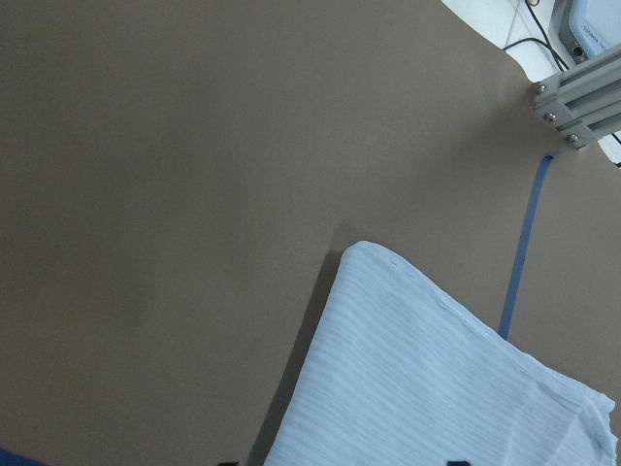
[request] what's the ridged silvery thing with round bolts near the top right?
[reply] it looks like a piece of aluminium extrusion frame.
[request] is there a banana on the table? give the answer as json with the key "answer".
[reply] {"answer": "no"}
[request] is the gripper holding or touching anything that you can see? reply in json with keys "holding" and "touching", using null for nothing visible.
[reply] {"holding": null, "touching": null}
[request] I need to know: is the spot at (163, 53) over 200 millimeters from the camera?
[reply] yep
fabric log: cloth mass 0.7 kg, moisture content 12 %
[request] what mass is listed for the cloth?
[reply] 0.7 kg
